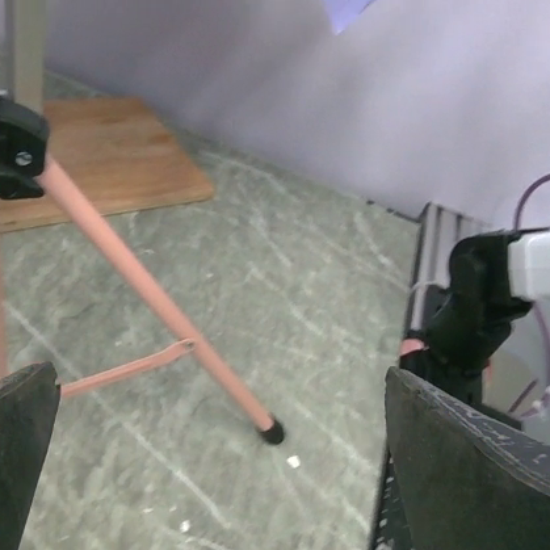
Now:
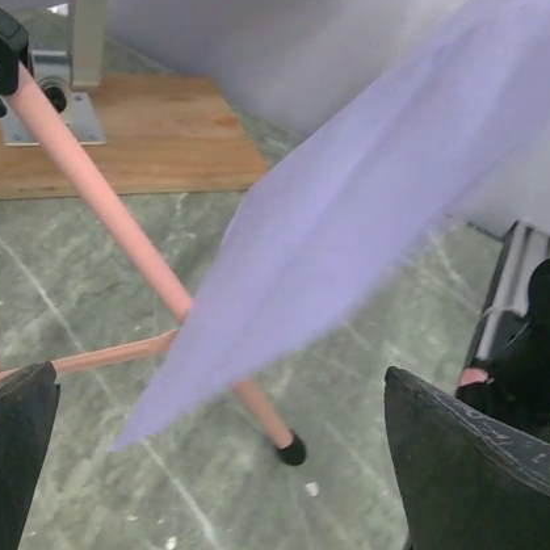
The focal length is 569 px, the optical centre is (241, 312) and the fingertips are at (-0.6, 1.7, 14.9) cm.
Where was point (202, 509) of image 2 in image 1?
[206, 493]
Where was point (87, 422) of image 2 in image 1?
[91, 434]
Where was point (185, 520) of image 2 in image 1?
[193, 505]
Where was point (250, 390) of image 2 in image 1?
[228, 385]
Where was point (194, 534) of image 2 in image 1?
[203, 515]
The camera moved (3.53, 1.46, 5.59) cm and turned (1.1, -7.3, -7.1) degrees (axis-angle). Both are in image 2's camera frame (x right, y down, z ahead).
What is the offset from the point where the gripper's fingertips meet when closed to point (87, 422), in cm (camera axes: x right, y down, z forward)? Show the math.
Match in image 1: (91, 434)
Lens distortion: small
Corrected for the turn = (91, 434) rotated by (-1.1, 7.3, 7.1) degrees = (152, 427)
Parallax in x = 152 - 87 = 65 px
Pixels from centre = 152 - 241 = -89 px
Depth = (focal length · move right - pixels from centre · move ahead) / parallax = (569 · 3.53 - (-89) · 5.59) / 65 = (2008.57 - (-497.51)) / 65 = 2506.08 / 65 = 38.6 cm
Right of the camera = (x - centre x) · depth / focal length = (87 - 241) · 38.6 / 569 = -10.4 cm
Down from the camera = (y - centre y) · depth / focal length = (422 - 312) · 38.6 / 569 = 7.5 cm
From the fingertips = (right, down, depth) - fingertips = (-10.4, 7.5, 38.6) - (-0.6, 1.7, 14.9) = (-9.8, 5.8, 23.7) cm
Between the fingers? no
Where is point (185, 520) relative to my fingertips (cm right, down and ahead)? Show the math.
Match in image 1: (193, 505)
Lens distortion: small
Corrected for the turn = (193, 505) rotated by (-1.1, 7.3, 7.1) degrees = (241, 513)
Parallax in x = 241 - 185 = 56 px
Pixels from centre = 241 - 241 = 0 px
Depth = (focal length · move right - pixels from centre · move ahead) / parallax = (569 · 3.53 - 0 · 5.59) / 56 = (2008.57 - 0) / 56 = 2008.57 / 56 = 35.9 cm
Right of the camera = (x - centre x) · depth / focal length = (185 - 241) · 35.9 / 569 = -3.5 cm
Down from the camera = (y - centre y) · depth / focal length = (520 - 312) · 35.9 / 569 = 13.1 cm
From the fingertips = (right, down, depth) - fingertips = (-3.5, 13.1, 35.9) - (-0.6, 1.7, 14.9) = (-2.9, 11.4, 21.0) cm
Between the fingers? no
